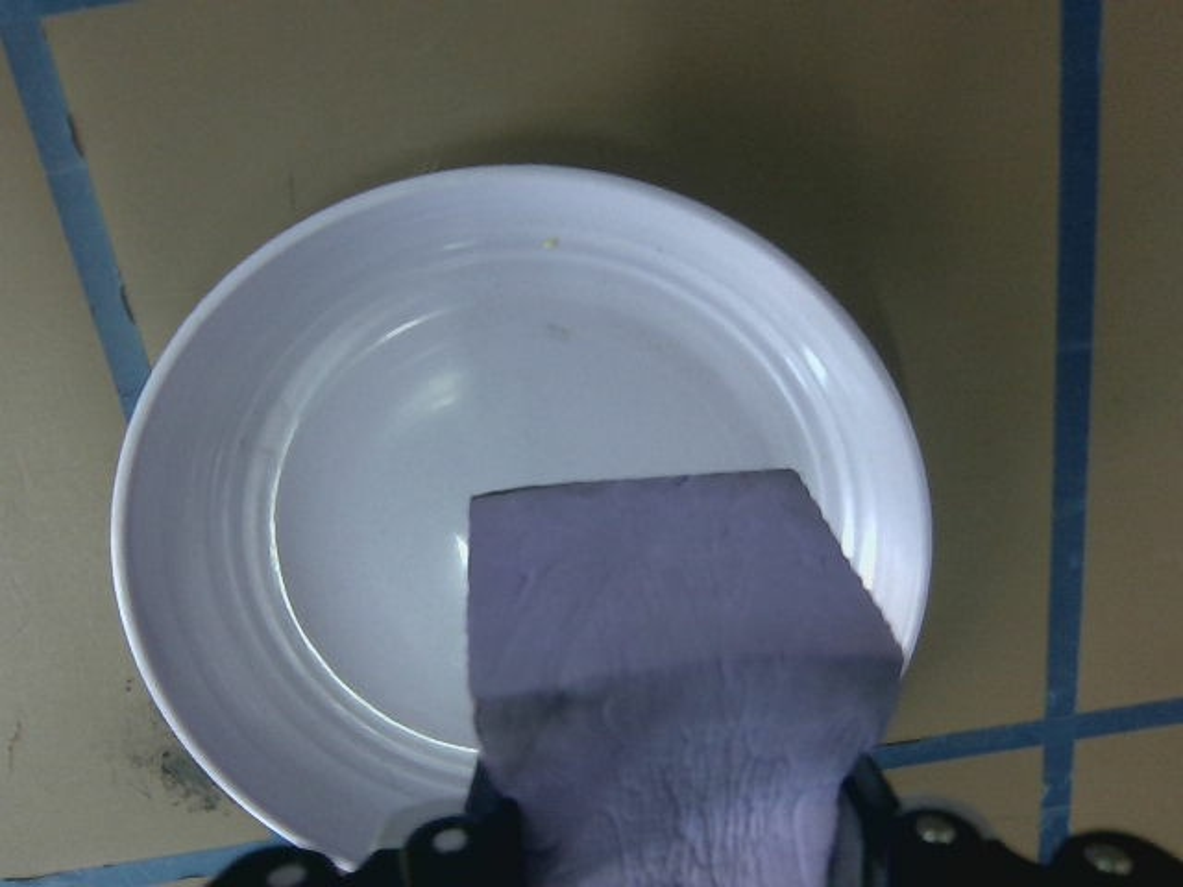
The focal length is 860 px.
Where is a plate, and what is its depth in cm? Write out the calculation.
Position in the image: (463, 333)
Opposite edges: (122, 618), (861, 336)
Apparent size = √((861 − 122)² + (618 − 336)²) = 791 px
Actual size ≈ 19.0 cm
Depth = focal length × actual size / apparent size = 860 × 19.0 / 791 = 20.7 cm
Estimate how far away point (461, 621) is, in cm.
24.0
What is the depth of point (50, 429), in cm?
21.9
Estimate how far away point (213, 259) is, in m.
0.208
